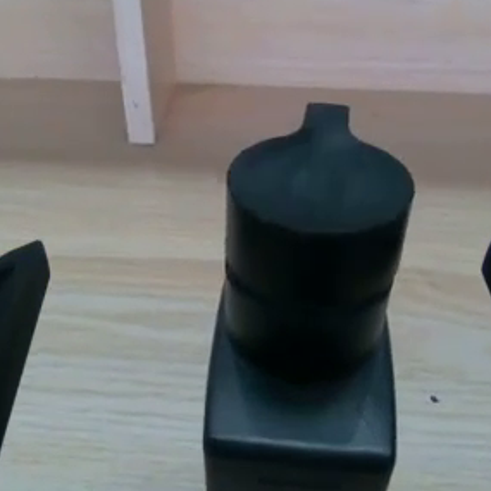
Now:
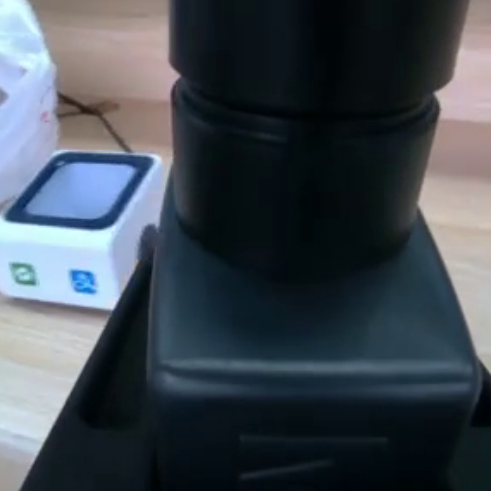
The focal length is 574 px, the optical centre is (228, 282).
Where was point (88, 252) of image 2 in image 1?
out of view
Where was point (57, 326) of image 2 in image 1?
out of view
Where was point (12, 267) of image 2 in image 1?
out of view
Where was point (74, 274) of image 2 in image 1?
out of view
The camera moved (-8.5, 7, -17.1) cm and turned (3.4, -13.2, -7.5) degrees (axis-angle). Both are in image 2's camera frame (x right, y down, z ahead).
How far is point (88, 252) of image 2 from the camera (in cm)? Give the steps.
Match in image 1: out of view, so can't triangulate
Estimated depth ~ 38.3 cm
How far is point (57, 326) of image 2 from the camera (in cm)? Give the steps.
Match in image 1: out of view, so can't triangulate
Estimated depth ~ 41.9 cm
